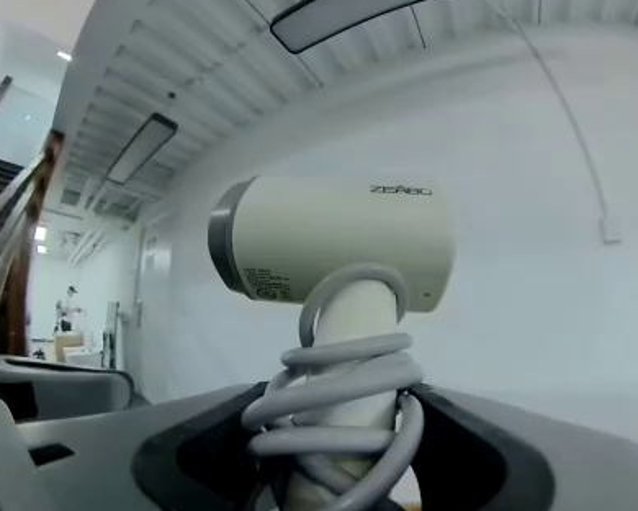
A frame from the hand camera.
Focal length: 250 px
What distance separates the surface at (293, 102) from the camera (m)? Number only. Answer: 1.96
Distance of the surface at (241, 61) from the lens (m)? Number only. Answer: 1.58
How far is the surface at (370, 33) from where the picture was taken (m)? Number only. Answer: 1.33
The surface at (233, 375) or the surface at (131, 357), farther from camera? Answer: surface at (131, 357)
